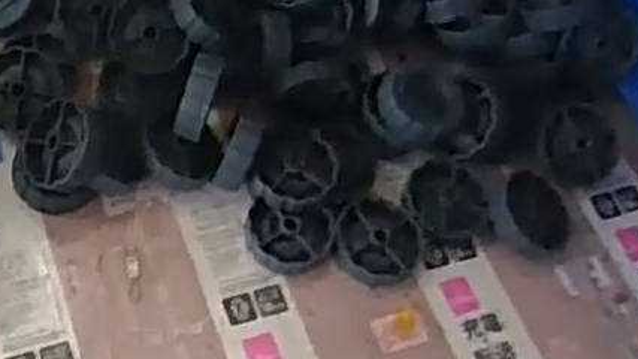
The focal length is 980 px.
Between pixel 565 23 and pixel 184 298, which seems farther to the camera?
pixel 565 23

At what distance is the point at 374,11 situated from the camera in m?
0.477

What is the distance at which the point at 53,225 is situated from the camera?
425mm

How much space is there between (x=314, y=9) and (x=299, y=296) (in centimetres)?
13.6

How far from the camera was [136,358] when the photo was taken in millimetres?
405

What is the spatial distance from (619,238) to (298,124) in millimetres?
162

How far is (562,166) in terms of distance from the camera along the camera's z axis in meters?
0.490

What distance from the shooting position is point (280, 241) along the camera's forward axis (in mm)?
438

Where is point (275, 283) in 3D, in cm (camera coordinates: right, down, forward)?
(-2.0, 4.5, 43.6)

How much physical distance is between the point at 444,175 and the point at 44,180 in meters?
0.186

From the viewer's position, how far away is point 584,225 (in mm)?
487

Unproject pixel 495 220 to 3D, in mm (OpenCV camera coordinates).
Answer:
(78, 18, 461)

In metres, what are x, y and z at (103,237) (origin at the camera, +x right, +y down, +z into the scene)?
(-0.095, 0.026, 0.428)

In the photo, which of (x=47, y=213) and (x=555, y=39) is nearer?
(x=47, y=213)

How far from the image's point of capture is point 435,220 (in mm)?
457

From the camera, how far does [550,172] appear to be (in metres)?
0.489

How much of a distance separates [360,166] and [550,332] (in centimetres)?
10.9

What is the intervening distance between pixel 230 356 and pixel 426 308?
91 millimetres

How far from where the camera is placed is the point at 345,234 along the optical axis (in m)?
0.451

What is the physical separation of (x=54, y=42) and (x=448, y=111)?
189 millimetres

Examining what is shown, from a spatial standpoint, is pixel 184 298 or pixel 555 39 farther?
pixel 555 39
